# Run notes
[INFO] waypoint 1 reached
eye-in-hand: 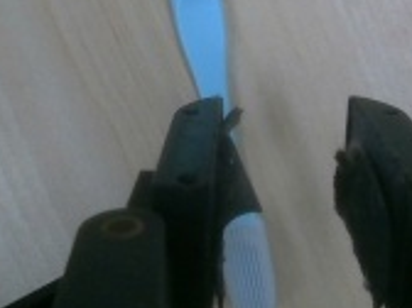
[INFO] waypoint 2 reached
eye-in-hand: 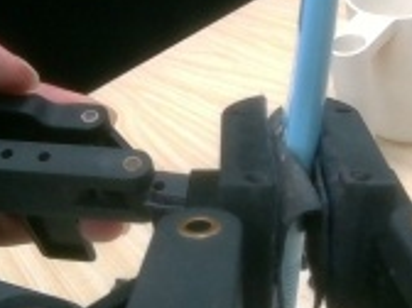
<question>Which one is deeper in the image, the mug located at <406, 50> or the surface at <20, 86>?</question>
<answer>The mug located at <406, 50>.</answer>
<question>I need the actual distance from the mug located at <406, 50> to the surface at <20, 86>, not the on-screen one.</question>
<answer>Roughly 217 mm.</answer>
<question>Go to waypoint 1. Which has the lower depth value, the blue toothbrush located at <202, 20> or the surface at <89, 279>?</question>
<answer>The surface at <89, 279>.</answer>
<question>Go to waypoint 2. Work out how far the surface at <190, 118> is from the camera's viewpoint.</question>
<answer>Roughly 429 mm.</answer>
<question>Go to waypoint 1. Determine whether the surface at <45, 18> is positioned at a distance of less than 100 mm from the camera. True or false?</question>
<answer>False.</answer>
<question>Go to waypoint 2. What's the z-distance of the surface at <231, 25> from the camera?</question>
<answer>Roughly 534 mm.</answer>
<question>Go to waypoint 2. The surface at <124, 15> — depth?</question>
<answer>Roughly 695 mm.</answer>
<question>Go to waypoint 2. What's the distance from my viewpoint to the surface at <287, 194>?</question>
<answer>Roughly 87 mm.</answer>
